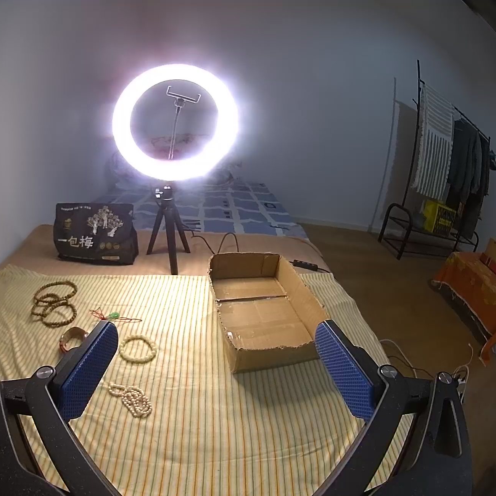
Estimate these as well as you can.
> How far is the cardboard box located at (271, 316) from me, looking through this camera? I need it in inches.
Around 17.0in
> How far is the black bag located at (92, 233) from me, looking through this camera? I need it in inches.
Around 21.2in
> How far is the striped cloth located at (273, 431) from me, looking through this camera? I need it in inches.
Around 9.3in
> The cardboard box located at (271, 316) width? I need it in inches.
Around 7.2in
